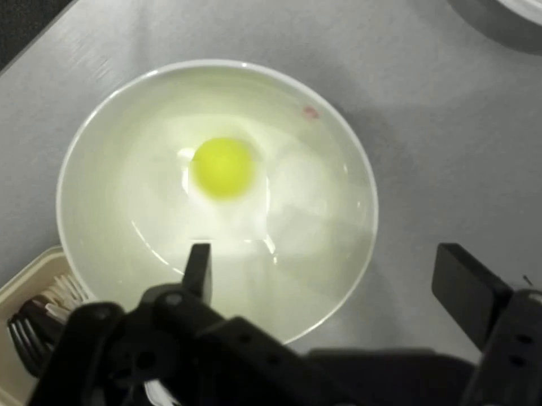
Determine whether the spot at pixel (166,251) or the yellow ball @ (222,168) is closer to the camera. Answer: The yellow ball @ (222,168).
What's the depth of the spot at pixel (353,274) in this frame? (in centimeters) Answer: 24.1 cm.
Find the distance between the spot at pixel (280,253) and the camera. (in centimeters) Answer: 29.1 cm.
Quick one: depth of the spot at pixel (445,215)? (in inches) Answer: 12.3 in.
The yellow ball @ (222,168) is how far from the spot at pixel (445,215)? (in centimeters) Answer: 17.1 cm.
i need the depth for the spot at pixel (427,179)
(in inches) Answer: 11.9 in.
